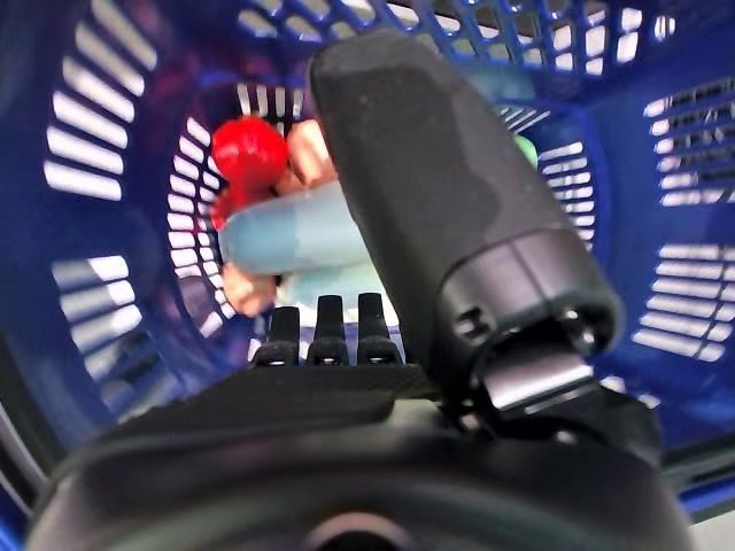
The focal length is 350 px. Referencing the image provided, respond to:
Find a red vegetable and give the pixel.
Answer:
(249, 150)

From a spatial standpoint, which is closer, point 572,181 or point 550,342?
point 550,342

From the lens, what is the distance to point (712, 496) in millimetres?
175

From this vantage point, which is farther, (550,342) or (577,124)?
(577,124)

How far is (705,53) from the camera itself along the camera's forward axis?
0.766 feet

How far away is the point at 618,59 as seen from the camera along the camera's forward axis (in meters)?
0.27

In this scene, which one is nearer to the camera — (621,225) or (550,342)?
(550,342)

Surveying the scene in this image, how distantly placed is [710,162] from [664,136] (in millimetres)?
39

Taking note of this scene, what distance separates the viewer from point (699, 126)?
0.843ft

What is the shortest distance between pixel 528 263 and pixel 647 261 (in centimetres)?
32.6

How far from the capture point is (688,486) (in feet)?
0.59

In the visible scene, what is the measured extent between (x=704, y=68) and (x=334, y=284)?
12.30 inches

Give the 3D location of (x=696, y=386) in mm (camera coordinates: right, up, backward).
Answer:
(232, -81, -241)

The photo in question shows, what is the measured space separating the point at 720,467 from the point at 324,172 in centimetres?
33.3

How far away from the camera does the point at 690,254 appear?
270 millimetres

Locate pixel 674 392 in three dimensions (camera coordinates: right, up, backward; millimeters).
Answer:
(219, -86, -245)

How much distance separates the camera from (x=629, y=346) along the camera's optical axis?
0.30 m

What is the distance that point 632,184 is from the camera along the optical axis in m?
0.31
